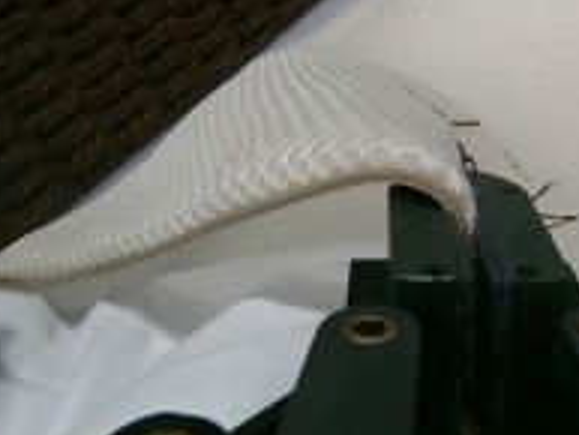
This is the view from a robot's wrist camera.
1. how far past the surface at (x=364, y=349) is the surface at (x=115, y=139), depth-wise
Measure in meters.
0.214
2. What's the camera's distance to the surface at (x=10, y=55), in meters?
0.241
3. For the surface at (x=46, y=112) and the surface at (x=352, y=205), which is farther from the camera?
surface at (x=46, y=112)
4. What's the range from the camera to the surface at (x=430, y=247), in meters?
0.084
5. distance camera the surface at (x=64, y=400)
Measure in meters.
0.111
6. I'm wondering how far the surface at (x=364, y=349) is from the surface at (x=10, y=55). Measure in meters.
0.213
